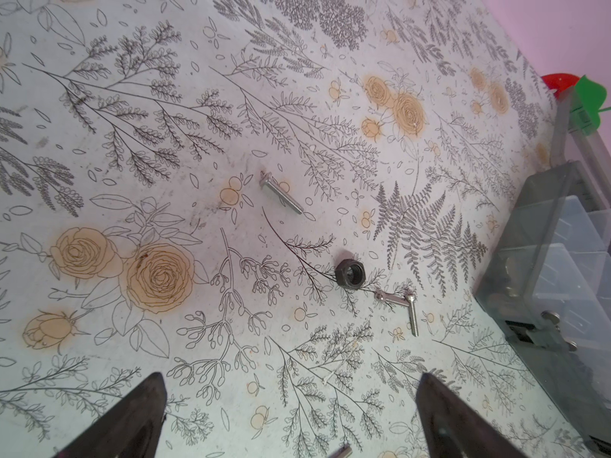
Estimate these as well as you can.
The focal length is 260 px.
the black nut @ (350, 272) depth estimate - 204 mm
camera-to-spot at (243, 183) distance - 182 mm
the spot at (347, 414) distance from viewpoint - 191 mm
